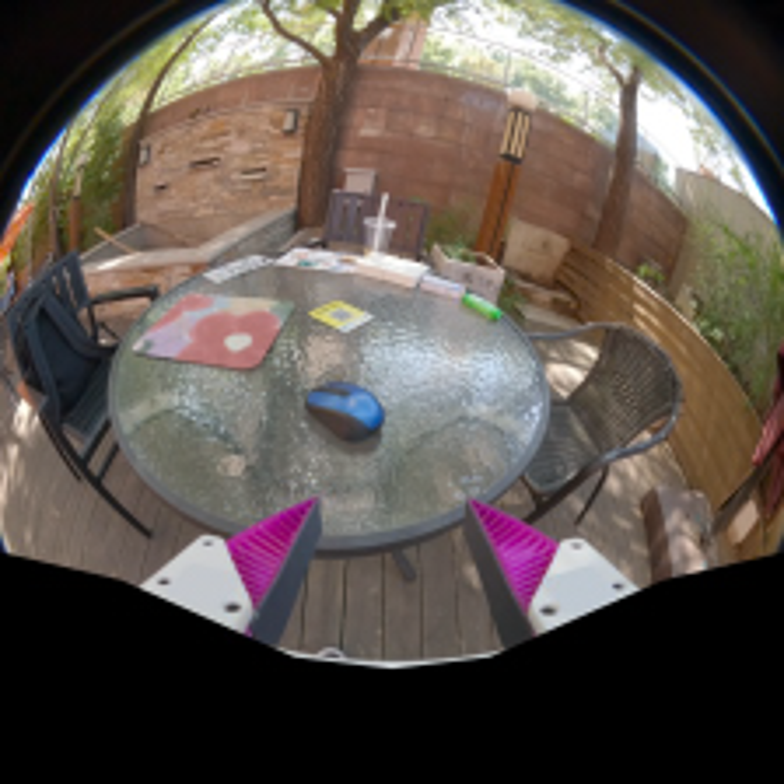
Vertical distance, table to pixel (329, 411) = 0.022 metres
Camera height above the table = 0.260 metres
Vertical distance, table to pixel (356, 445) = 0.000 metres
